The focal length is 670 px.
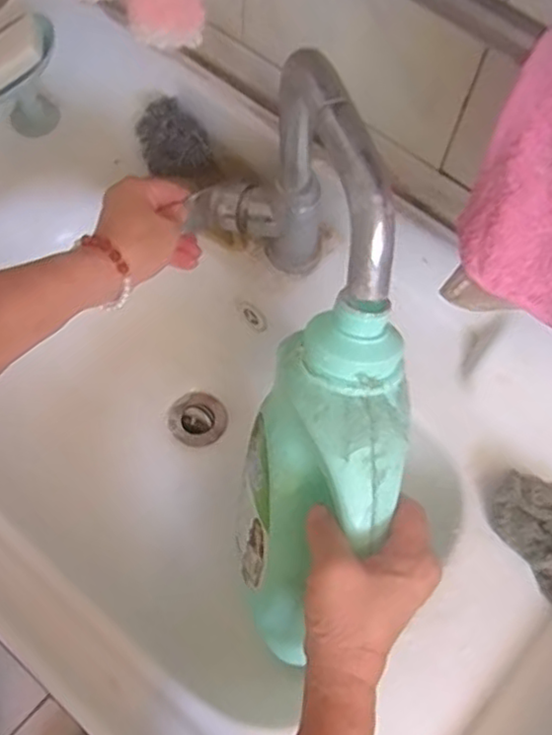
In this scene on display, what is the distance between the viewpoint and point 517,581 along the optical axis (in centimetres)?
50.3

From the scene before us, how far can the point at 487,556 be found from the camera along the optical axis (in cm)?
51.2

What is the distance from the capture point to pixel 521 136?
1.181 ft

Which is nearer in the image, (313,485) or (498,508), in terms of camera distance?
(313,485)

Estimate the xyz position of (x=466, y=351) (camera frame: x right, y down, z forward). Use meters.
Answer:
(0.162, -0.008, 0.590)

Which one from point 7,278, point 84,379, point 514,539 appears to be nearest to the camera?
point 7,278

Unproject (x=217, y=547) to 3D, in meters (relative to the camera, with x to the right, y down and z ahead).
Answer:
(-0.059, 0.184, 0.651)

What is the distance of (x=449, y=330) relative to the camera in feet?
1.95

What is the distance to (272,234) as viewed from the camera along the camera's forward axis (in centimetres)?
58.8

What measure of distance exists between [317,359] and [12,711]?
114.2 centimetres

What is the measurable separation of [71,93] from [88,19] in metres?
0.08

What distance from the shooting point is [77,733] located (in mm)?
1145

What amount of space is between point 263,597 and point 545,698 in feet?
0.67

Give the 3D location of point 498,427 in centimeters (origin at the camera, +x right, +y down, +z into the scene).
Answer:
(18.3, 5.5, 56.7)

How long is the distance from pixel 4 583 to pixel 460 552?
425 mm

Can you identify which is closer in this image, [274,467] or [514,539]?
[274,467]

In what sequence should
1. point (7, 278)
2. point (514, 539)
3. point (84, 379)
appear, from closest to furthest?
point (7, 278) → point (514, 539) → point (84, 379)

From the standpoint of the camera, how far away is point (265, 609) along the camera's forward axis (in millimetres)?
474

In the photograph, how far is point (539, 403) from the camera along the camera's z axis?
55.3 centimetres

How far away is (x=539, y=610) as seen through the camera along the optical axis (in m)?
0.49

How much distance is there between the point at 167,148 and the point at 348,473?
391 mm

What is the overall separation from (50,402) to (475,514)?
1.372ft
